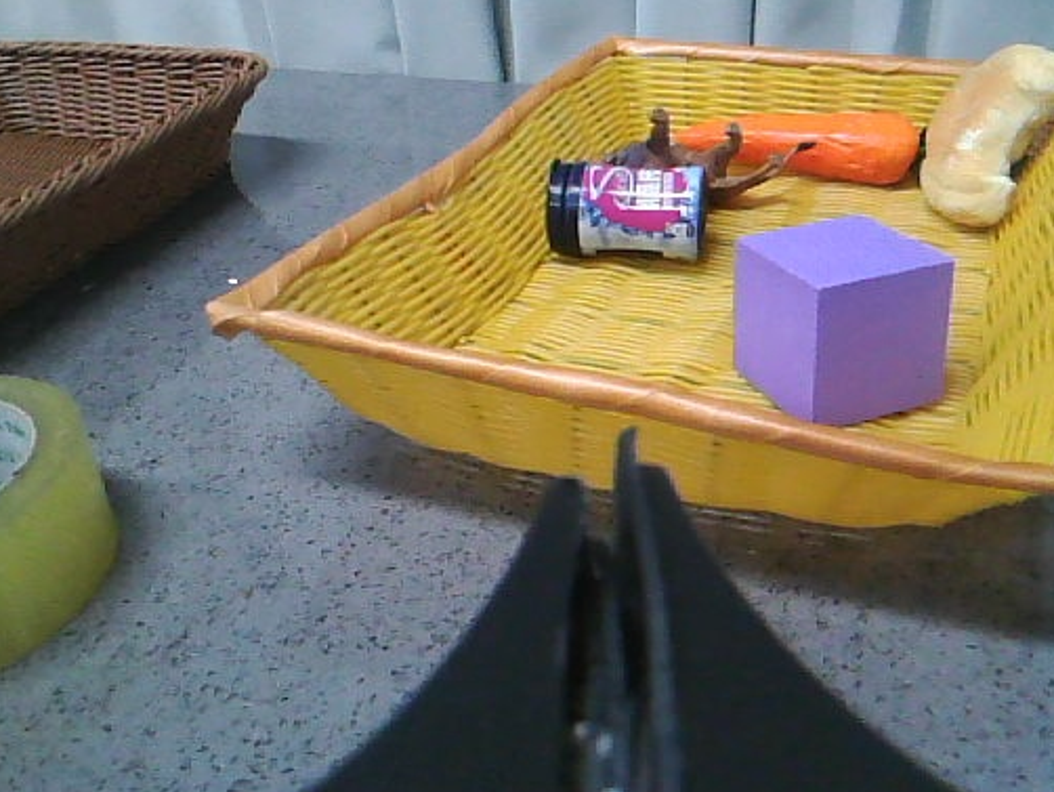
Prompt: If the arm is centered on the purple block located at x=840, y=299 and needs to be centered on the tape, does it move left or right in the camera view?
A) right
B) left
Response: B

Prompt: If the purple block located at x=840, y=299 and the tape were swept rightward together in the camera's view, which of the purple block located at x=840, y=299 or the tape would be at the back, liable to be bumped from behind?
A) the tape
B) the purple block
Response: A

Prompt: If a banner gradually covered the image from the top down, which of the carrot or the tape would be hidden first?
A) the carrot
B) the tape
Response: A

Prompt: Swinging the camera right or left: which one points it more at the carrot?
A) left
B) right
Response: B

Prompt: Zoomed in at the bottom of this image and scrolling up, which of the carrot or the tape comes into view first?
A) the tape
B) the carrot
Response: A

Prompt: If the carrot were put where the purple block located at x=840, y=299 is and the purple block located at x=840, y=299 where the carrot is, would the purple block located at x=840, y=299 be moving away from the camera?
A) no
B) yes
Response: B

